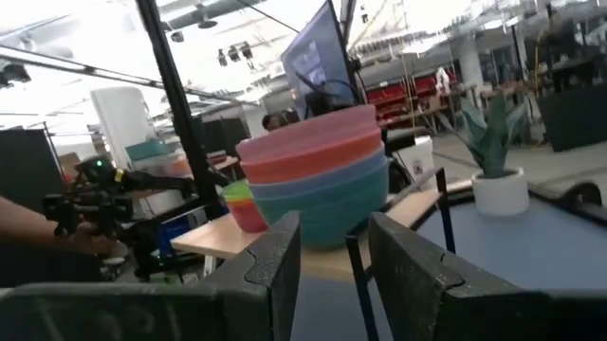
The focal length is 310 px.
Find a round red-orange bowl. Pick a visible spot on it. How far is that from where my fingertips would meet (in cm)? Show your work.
Where the fingertips would meet: at (334, 223), depth ≈ 10.9 cm
Round red-orange bowl: at (308, 162), depth ≈ 26.8 cm
Forward = object depth - fingertip depth = 26.8 - 10.9 = 15.9 cm
Right of the fingertips ≈ -0.7 cm
Down from the fingertips ≈ -2.7 cm
Distance = √(forward² + right² + down²) = √(15.9² + (-0.7)² + (-2.7)²) = 16.1 cm
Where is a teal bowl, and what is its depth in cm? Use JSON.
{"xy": [338, 206], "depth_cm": 28.2}
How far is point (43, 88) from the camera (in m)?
3.632
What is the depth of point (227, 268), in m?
0.065
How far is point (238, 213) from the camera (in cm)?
44.5
